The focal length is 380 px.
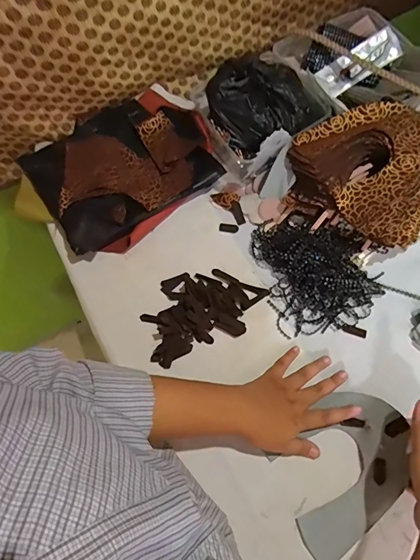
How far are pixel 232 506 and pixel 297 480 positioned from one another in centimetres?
7.7

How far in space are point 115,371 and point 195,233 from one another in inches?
10.20

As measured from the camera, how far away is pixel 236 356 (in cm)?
48.5

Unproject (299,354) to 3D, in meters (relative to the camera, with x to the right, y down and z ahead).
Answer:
(0.113, 0.094, 0.485)

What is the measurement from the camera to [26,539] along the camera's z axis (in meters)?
0.152

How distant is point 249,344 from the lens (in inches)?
19.28

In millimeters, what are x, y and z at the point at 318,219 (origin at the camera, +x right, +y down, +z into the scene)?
(146, -81, 516)

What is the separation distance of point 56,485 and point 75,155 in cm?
50.3

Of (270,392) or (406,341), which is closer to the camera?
(270,392)

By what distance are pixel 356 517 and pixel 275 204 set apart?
0.394 metres

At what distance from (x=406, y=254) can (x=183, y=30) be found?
0.466 m

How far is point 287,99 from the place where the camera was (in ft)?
1.753

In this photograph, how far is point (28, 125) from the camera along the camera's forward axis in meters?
0.593

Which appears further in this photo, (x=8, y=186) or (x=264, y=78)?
(x=8, y=186)

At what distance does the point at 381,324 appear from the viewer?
497 millimetres

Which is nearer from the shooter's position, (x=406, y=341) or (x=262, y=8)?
(x=406, y=341)

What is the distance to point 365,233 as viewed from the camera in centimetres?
48.6

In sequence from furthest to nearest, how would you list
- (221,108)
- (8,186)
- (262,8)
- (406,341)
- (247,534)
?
(8,186)
(262,8)
(221,108)
(406,341)
(247,534)

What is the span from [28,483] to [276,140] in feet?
1.604

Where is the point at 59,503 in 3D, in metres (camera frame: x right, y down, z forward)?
(-0.066, 0.098, 0.169)

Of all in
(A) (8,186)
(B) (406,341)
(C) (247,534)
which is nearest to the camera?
(C) (247,534)

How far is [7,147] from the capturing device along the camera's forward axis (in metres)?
0.641

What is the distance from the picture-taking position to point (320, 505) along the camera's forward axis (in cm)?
42.0
